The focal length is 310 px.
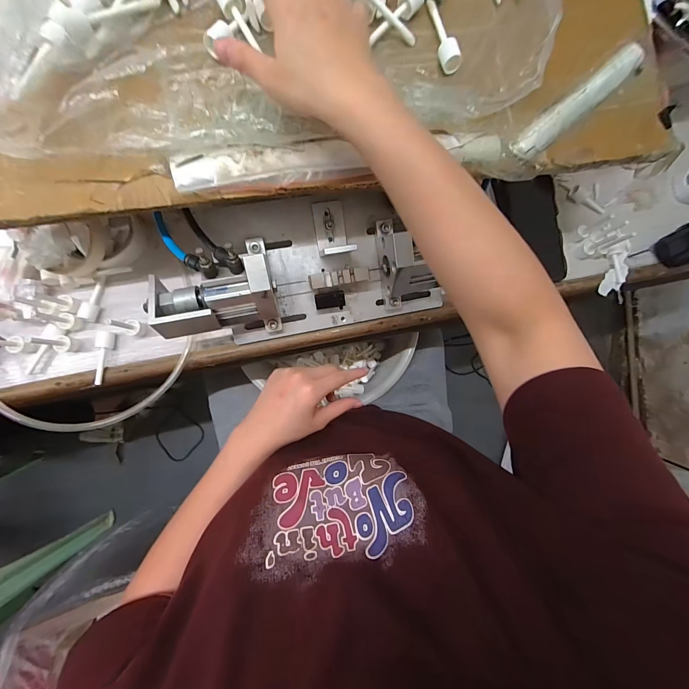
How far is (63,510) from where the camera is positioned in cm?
116.2

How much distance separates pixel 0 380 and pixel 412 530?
500 mm

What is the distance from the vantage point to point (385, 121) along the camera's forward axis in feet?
0.705

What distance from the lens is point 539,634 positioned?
0.144 meters

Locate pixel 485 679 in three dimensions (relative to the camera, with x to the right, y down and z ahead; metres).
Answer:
(0.063, 0.150, 0.139)

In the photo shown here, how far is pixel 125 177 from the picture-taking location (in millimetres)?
268

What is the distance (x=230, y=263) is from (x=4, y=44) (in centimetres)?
19.5

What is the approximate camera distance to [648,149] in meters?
0.322

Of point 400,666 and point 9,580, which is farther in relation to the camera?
point 9,580

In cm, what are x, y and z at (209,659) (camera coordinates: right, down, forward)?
(-7.3, 17.0, 16.7)

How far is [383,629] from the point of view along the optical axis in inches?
6.46

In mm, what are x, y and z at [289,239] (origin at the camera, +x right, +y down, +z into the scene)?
(-66, -127, 372)

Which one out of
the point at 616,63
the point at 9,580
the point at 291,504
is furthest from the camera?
the point at 9,580

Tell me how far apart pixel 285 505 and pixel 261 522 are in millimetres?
21

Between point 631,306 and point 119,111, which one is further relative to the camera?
point 631,306

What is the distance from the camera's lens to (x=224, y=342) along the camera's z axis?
0.405m

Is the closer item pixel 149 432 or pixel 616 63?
pixel 616 63

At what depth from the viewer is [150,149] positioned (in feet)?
0.886

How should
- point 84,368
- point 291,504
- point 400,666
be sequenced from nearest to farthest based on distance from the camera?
point 400,666 → point 291,504 → point 84,368

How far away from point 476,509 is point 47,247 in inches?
19.28

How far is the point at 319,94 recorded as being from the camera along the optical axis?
216mm

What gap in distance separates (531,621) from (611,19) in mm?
536

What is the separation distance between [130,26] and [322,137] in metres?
0.192
